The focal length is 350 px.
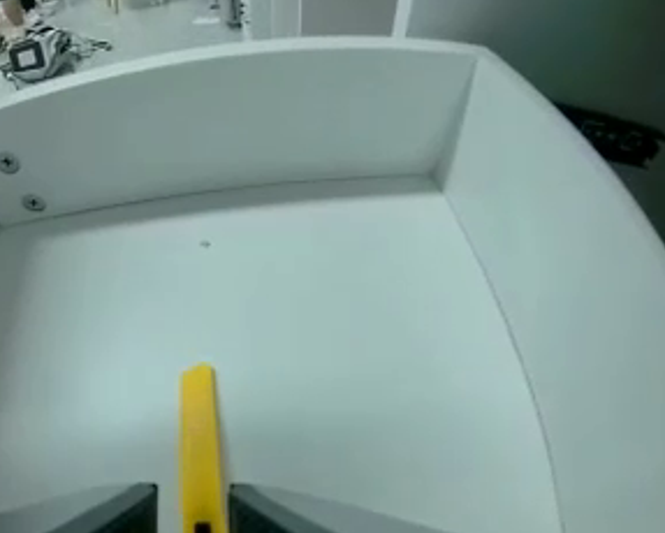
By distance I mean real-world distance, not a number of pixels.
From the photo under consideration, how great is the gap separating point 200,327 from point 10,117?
148 millimetres

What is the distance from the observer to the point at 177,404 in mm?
132

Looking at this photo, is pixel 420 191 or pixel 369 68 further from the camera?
pixel 420 191

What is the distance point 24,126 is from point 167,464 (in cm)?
18.3

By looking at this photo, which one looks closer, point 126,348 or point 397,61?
point 126,348

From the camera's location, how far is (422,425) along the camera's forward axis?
0.488 ft

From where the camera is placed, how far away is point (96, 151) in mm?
155

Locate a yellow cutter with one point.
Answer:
(198, 432)

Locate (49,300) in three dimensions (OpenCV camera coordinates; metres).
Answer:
(-0.149, 0.014, 0.146)

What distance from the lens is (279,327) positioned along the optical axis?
162mm

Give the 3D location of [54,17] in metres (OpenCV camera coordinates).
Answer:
(-2.113, -2.308, 2.093)

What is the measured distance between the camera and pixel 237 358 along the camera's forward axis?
150 mm

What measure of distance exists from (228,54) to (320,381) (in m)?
0.152

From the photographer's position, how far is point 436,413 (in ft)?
0.501

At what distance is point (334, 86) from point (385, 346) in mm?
126

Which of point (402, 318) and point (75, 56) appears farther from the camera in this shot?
point (75, 56)

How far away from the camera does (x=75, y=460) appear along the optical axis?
4.24 inches

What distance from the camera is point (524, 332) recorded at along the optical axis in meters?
0.162
